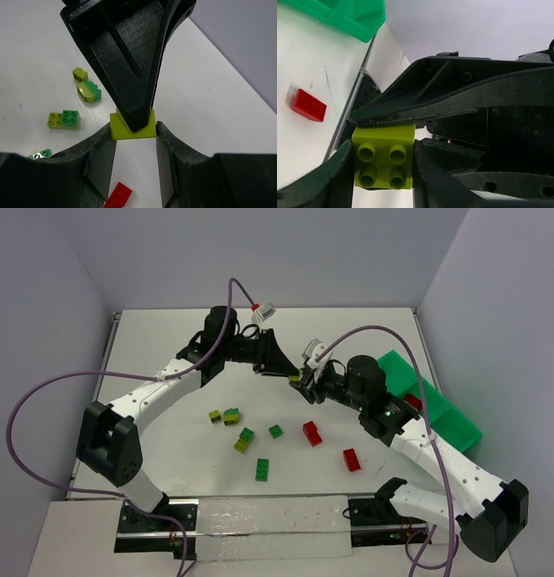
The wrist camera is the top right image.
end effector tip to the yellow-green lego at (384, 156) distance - 0.01 m
